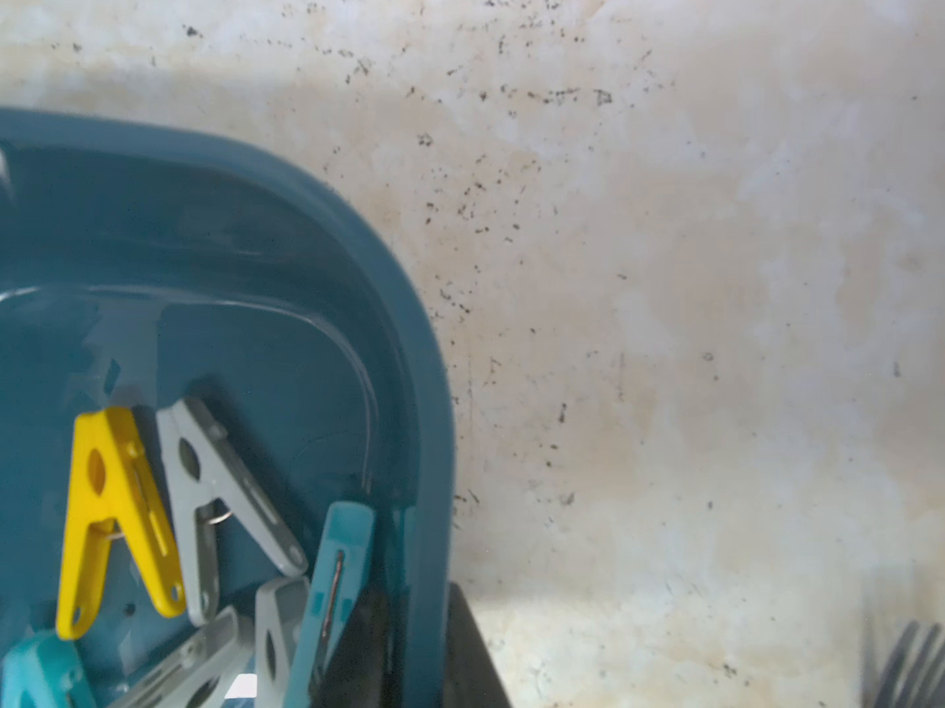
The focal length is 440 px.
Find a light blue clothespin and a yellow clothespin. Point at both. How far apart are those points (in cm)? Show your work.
Light blue clothespin: pixel (46, 679), depth ≈ 11.3 cm
Yellow clothespin: pixel (111, 478), depth ≈ 11.5 cm
Offset in the image plane ≈ 5.0 cm
Depth offset = 11.5 − 11.3 = 0.2 cm
Straight-line distance = √(offset in the image plane² + depth offset²) = √(5.0² + 0.2²) = 5.0 cm
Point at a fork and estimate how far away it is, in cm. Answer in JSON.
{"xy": [929, 681], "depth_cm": 13.0}
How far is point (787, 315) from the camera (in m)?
0.138
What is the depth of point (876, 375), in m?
0.138
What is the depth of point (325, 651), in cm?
10.3
